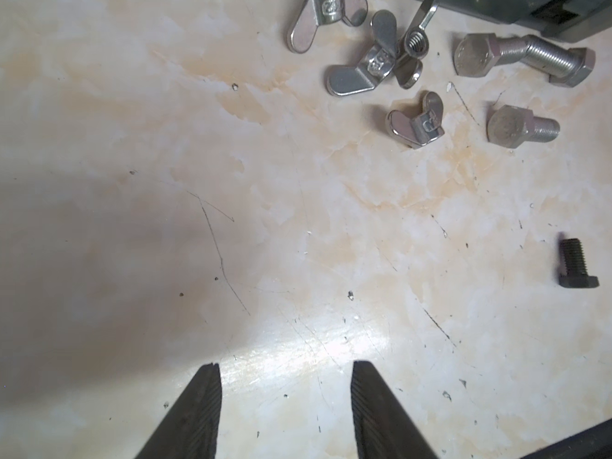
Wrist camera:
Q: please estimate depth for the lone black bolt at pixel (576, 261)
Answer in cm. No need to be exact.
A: Close to 24 centimetres.
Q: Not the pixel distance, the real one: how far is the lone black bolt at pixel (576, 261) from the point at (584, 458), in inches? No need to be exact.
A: That's roughly 5 inches.
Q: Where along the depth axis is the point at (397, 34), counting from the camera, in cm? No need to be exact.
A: Looks like 19 centimetres.
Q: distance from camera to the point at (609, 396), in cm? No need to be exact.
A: I'd estimate 26 centimetres.
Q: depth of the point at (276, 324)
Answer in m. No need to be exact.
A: Maybe 0.16 metres.
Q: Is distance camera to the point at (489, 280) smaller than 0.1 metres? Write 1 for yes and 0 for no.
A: 0
